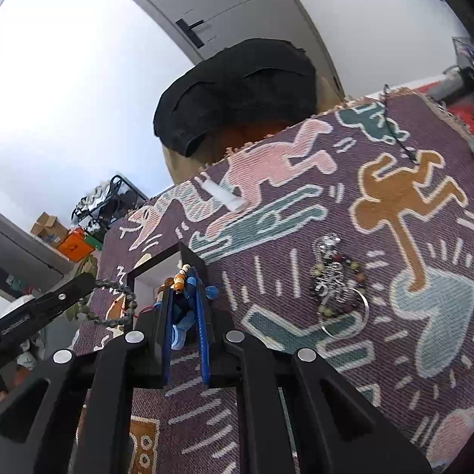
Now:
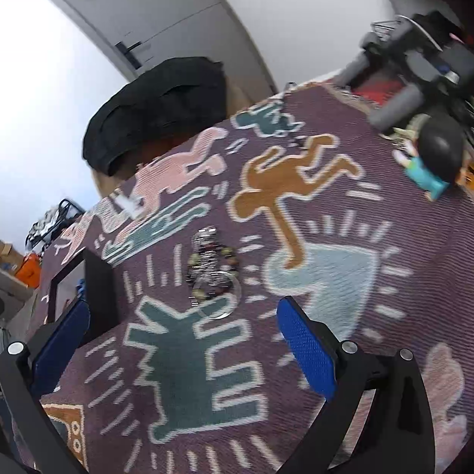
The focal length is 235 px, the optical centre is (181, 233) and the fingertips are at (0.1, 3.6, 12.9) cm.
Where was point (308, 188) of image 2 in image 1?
[425, 207]
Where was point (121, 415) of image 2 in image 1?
[214, 437]
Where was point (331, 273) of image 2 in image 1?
[445, 300]
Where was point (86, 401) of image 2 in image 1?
[165, 416]
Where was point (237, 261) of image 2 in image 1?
[364, 277]
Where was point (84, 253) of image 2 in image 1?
[178, 245]
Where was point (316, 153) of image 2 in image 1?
[427, 170]
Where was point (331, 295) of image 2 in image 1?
[444, 322]
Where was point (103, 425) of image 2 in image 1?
[187, 445]
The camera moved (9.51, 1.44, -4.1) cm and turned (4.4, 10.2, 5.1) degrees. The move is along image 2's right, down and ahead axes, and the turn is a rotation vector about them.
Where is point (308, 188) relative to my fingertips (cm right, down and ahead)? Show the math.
In image 1: (425, 207)
Lens distortion: too large to triangulate
Estimated depth ≈ 24.6 cm
Right of the camera ≈ 15.0 cm
Down from the camera ≈ -5.3 cm
Offset = (right, down, depth) - fingertips = (15.0, -5.3, 24.6) - (0.1, 3.6, 12.9) = (14.9, -8.9, 11.7) cm
Is that point where the fingertips would close? no
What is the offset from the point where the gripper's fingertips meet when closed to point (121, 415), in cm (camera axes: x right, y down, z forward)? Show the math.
In image 1: (214, 437)
Lens distortion: too large to triangulate
Estimated depth ≈ 20.6 cm
Right of the camera ≈ -7.0 cm
Down from the camera ≈ 21.5 cm
Offset = (right, down, depth) - fingertips = (-7.0, 21.5, 20.6) - (0.1, 3.6, 12.9) = (-7.1, 17.9, 7.7) cm
Is that point where the fingertips would close? no
